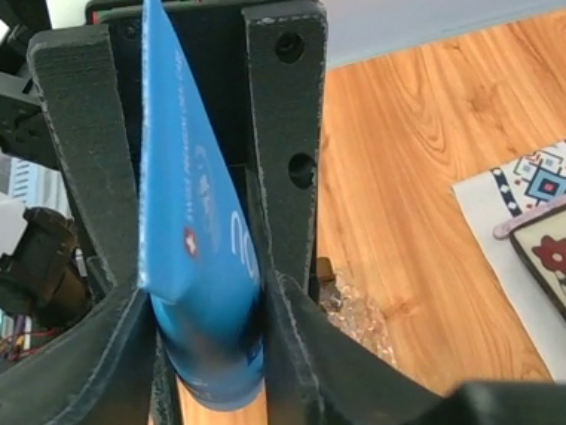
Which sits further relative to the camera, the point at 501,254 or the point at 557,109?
the point at 557,109

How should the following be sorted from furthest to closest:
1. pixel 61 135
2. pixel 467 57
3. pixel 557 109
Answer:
pixel 467 57
pixel 557 109
pixel 61 135

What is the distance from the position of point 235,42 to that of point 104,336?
0.330ft

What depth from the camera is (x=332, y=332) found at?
0.344ft

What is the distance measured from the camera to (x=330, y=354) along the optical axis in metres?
0.10

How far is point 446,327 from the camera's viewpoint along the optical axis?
0.58 meters

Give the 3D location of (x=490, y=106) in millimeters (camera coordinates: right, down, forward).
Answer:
(219, -114, 710)

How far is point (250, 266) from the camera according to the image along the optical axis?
0.429 ft

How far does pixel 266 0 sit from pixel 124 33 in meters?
0.04

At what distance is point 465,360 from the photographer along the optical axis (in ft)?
1.86

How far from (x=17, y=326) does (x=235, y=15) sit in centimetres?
58.3

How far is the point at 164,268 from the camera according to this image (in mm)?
99

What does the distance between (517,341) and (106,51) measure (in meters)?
0.50

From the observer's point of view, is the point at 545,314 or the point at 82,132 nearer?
the point at 82,132

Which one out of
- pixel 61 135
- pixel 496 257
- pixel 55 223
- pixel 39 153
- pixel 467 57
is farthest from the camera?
pixel 467 57

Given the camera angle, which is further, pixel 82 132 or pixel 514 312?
pixel 514 312

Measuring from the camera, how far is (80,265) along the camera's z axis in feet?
2.06

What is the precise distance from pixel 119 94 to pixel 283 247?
5.8 centimetres

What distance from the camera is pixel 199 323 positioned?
0.12 metres

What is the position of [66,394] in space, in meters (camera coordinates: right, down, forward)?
(-0.027, 0.022, 0.075)

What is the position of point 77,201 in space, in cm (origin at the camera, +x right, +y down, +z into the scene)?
(-5.4, -0.3, 16.2)

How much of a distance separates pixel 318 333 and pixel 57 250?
498 millimetres

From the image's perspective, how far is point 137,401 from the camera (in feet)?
0.34
